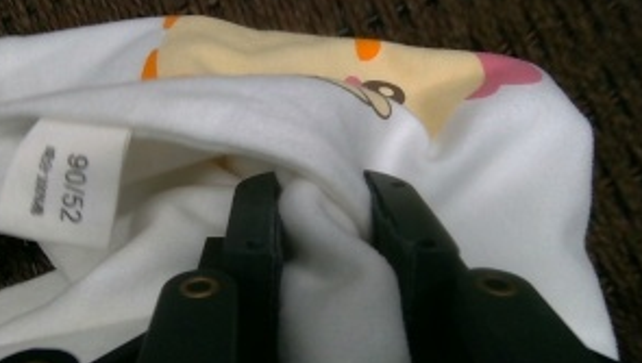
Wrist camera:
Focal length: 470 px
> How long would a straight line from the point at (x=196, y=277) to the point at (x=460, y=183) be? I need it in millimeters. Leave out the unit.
77
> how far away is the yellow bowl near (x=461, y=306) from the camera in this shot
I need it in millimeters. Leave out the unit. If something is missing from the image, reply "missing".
missing
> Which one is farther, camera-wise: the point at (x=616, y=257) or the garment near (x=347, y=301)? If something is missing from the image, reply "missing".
point at (x=616, y=257)
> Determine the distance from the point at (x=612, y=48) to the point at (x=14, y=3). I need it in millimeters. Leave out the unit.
203
